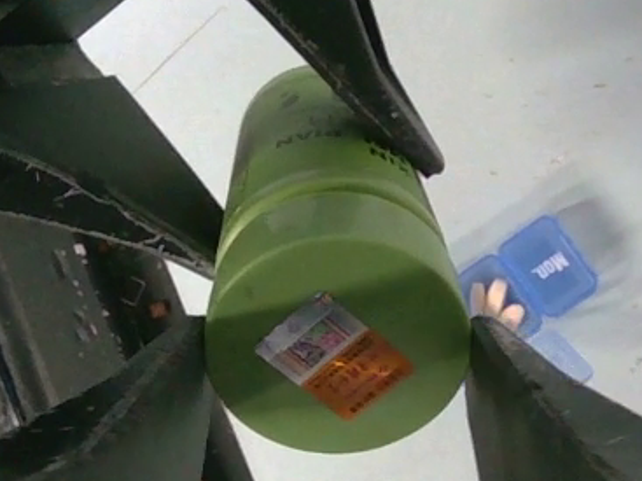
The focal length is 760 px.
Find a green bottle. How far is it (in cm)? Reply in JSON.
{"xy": [338, 319], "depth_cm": 13.4}
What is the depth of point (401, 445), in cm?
35.0
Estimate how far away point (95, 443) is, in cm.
8.4
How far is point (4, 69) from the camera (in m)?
0.148
